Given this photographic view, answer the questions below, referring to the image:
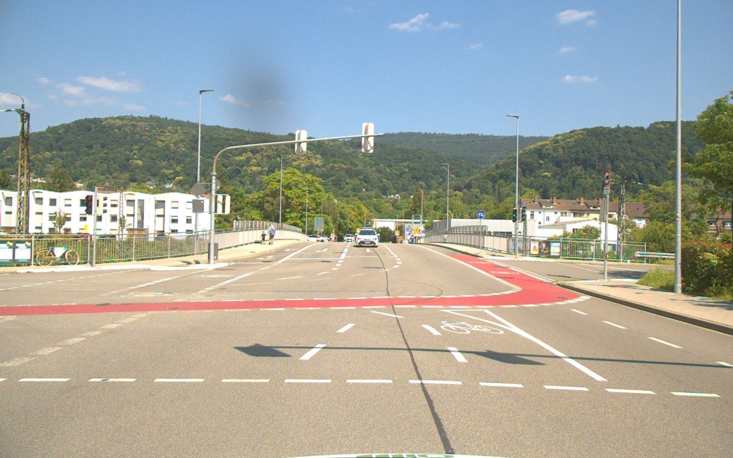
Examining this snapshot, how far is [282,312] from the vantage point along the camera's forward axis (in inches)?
466

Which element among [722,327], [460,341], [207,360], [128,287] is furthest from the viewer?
[128,287]

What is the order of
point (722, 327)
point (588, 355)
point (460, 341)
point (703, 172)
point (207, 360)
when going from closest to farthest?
point (207, 360) → point (588, 355) → point (460, 341) → point (722, 327) → point (703, 172)

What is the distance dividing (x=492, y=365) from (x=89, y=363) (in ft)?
15.4

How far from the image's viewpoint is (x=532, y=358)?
26.3 ft

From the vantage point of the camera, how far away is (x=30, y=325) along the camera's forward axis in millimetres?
10165

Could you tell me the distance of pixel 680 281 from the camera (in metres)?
17.9

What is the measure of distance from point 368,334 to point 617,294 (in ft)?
34.0

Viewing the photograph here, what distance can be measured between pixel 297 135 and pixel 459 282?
12.1m

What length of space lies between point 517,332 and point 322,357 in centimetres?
369

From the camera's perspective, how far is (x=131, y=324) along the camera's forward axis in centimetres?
1037

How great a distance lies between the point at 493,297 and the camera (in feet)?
52.2

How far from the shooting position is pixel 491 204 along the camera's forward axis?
43998mm

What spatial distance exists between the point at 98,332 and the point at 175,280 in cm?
1069

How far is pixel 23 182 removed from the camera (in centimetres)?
3461

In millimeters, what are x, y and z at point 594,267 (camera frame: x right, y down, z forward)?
(11707, 2131, 32474)

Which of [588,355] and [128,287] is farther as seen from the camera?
[128,287]

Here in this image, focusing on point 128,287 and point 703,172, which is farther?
point 703,172

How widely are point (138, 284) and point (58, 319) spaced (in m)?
7.38

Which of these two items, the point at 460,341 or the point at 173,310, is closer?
the point at 460,341

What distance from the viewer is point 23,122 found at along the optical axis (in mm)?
34717

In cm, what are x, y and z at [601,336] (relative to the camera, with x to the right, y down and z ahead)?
(376, 174, 1012)

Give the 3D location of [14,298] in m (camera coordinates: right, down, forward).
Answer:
(-8.34, 1.63, 14.35)
